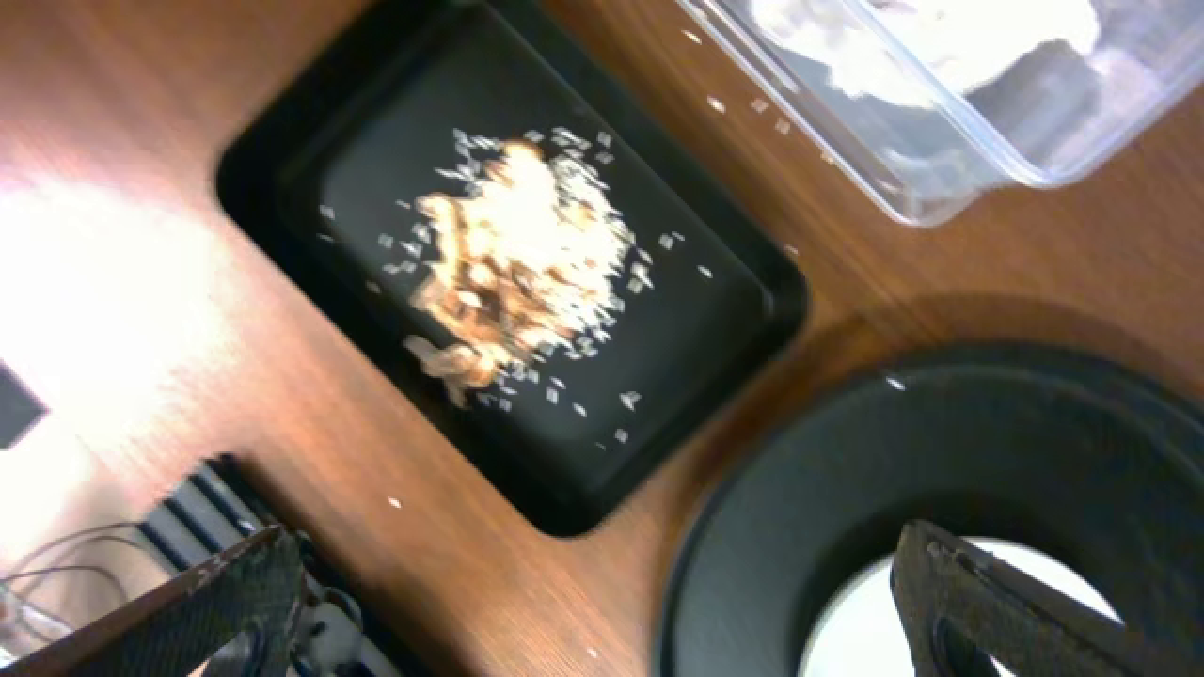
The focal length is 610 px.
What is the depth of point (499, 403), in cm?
34.8
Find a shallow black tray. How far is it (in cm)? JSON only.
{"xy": [441, 66], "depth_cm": 34.5}
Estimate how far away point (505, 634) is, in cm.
35.2
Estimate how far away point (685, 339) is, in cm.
34.5
